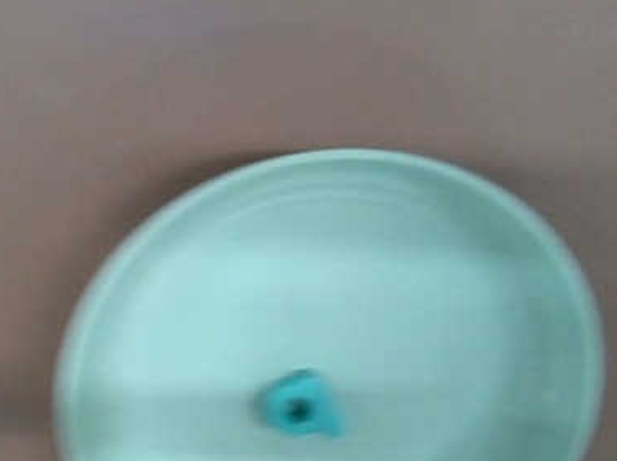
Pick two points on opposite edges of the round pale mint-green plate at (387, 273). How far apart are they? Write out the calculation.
Real size: about 19.8 cm
Edge pixels: (55, 423), (600, 338)
Size in the image = sqrt((600 - 55)^2 + (423 - 338)^2) = 552 px
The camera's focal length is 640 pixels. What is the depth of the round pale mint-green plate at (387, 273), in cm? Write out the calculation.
Distance from the camera = focal length * real size / size in the image = 640 * 19.8 / 552 = 23.0 cm
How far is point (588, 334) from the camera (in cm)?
22.4
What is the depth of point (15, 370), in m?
0.25
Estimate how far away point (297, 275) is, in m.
0.23
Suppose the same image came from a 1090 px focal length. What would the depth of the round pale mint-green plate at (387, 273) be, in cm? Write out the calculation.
Distance from the camera = focal length * real size / size in the image = 1090 * 19.8 / 552 = 39.1 cm
